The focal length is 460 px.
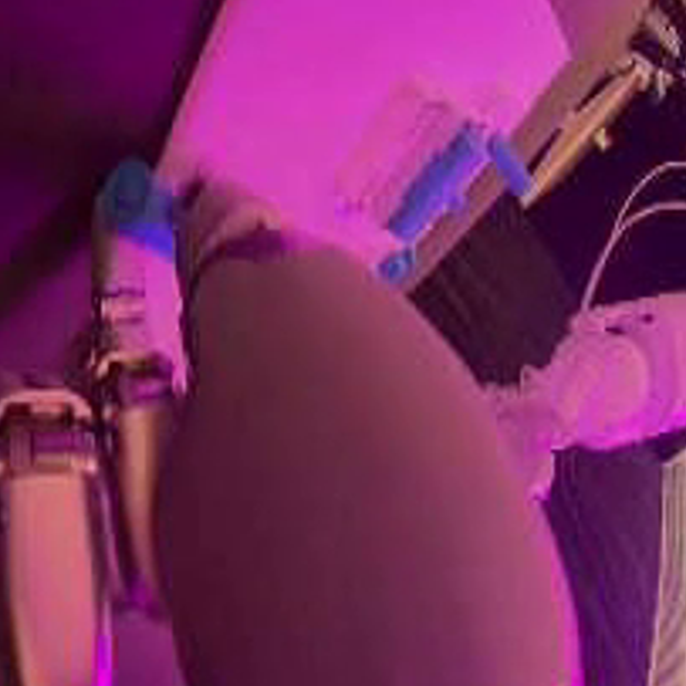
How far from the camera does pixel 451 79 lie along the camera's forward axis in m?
0.209

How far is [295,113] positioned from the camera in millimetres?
141

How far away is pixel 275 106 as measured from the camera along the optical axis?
13.1 centimetres

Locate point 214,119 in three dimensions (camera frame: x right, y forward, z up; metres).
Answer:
(-0.033, 0.115, 0.049)

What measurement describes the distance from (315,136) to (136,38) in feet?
0.275

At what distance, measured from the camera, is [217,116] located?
11.5 cm

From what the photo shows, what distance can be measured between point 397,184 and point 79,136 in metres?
0.164

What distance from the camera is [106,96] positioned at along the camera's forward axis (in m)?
0.089

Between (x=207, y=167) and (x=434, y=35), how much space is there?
4.11 inches

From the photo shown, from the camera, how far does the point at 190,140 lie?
0.113m

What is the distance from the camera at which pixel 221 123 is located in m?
0.118

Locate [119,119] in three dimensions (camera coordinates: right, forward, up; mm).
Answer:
(-54, 98, 45)

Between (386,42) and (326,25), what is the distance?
0.036 m

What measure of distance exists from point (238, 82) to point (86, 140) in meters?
0.042

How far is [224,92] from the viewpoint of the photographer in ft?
0.361

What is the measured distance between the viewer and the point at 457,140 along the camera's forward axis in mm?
217

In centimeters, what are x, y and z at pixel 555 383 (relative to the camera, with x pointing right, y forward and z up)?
(21.2, 43.7, -3.2)
